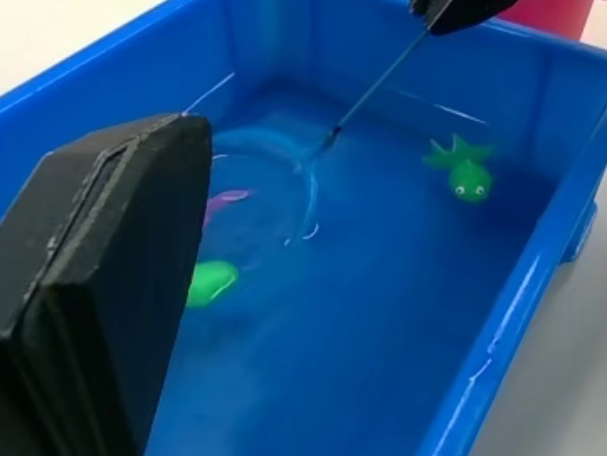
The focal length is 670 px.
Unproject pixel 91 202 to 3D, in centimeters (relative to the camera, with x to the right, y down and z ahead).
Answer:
(-2.0, -0.3, 6.7)

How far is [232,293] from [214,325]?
0.014 m

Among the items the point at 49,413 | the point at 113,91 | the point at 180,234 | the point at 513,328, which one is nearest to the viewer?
the point at 49,413

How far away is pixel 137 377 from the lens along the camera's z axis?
73mm

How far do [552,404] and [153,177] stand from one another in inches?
7.30

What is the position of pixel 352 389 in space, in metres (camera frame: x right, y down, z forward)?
(0.016, 0.052, 0.220)

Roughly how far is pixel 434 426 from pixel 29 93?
175 mm

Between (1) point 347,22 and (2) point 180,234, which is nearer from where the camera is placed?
(2) point 180,234

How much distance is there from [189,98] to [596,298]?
0.633 ft

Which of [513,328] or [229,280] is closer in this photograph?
[513,328]

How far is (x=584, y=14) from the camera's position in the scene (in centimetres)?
29.6

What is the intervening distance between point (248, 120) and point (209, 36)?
0.045m

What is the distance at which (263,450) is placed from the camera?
0.208 m

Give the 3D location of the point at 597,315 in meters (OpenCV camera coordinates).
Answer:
(0.111, 0.034, 0.242)

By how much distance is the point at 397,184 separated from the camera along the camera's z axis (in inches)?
11.22

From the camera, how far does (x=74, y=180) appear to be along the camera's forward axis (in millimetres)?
70

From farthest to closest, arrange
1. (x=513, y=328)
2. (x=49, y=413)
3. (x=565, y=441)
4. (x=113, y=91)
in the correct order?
(x=113, y=91) → (x=565, y=441) → (x=513, y=328) → (x=49, y=413)

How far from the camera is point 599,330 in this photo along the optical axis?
0.776ft

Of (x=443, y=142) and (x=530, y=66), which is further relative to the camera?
(x=443, y=142)

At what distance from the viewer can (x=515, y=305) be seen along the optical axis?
164 millimetres

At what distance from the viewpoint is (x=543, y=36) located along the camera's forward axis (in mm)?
230

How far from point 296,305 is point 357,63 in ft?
0.394

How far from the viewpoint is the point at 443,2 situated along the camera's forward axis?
21.4cm
